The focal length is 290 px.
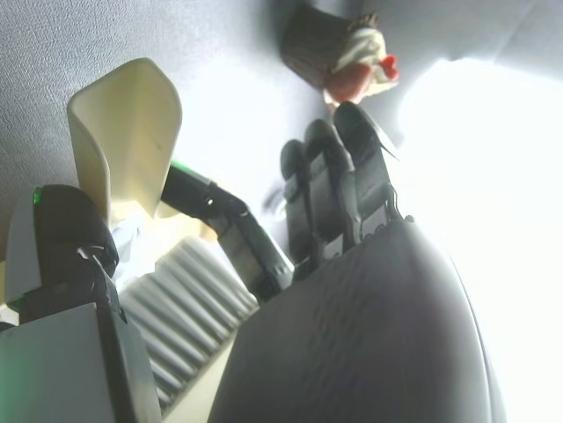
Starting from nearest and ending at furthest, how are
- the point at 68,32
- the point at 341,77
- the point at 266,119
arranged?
the point at 68,32 → the point at 341,77 → the point at 266,119

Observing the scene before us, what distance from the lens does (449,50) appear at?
0.755 feet

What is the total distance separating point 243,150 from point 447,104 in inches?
7.62

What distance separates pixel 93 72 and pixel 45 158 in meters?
0.047

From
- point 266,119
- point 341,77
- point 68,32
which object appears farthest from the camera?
point 266,119

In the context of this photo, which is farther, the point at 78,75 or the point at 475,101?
the point at 475,101

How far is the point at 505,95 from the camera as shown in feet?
0.760

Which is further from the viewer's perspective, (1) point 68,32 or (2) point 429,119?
(2) point 429,119

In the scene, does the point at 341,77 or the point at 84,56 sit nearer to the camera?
the point at 84,56

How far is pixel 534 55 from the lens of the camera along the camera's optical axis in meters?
0.198

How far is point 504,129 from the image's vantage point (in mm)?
256

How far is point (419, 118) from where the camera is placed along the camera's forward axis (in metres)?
0.299

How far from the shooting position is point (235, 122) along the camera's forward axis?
227 mm

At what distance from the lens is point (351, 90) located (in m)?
0.197

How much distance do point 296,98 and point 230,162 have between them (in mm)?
89

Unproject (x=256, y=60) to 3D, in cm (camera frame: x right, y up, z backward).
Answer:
(-3.1, 11.5, -20.2)

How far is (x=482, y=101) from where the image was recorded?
24.7 cm

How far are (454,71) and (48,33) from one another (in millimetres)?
267

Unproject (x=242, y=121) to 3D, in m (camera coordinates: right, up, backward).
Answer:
(-0.047, 0.083, -0.232)

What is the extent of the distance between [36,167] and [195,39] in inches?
4.07

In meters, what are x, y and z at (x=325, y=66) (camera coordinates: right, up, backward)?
(0.016, 0.105, -0.191)

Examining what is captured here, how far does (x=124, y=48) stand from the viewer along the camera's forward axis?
0.132m

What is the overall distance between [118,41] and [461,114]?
0.271 metres
